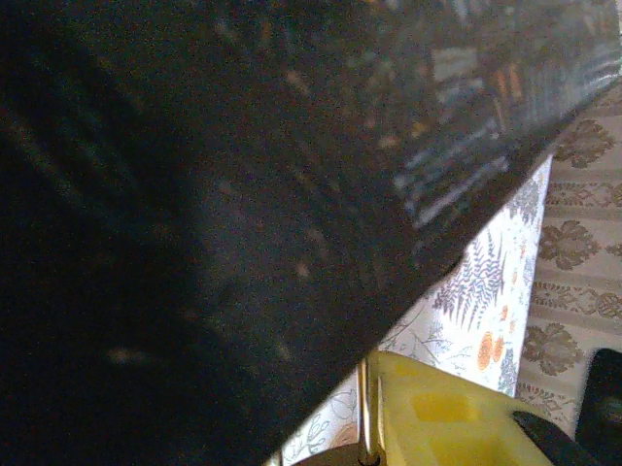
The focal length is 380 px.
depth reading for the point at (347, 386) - 21.6 cm
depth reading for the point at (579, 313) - 48.5 cm
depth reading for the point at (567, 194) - 51.9 cm
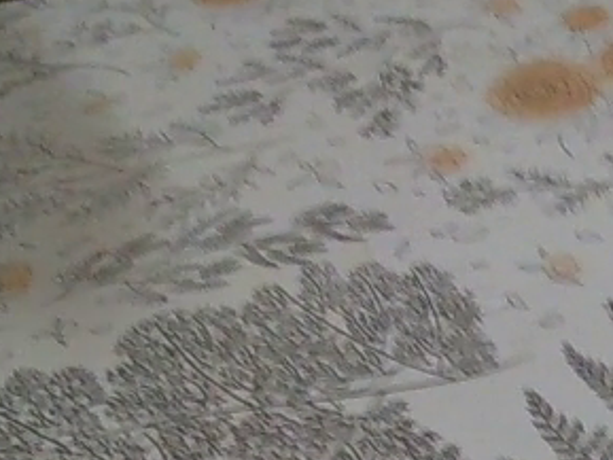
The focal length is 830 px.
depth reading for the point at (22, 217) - 31.2 cm
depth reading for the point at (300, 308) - 24.6 cm
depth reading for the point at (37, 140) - 35.0 cm
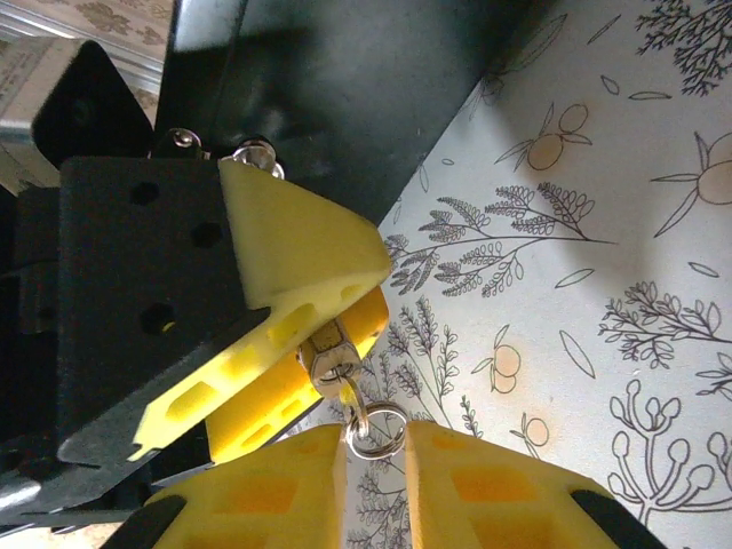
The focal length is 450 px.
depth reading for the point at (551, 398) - 11.2 cm
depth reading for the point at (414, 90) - 14.4 cm
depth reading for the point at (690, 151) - 9.4 cm
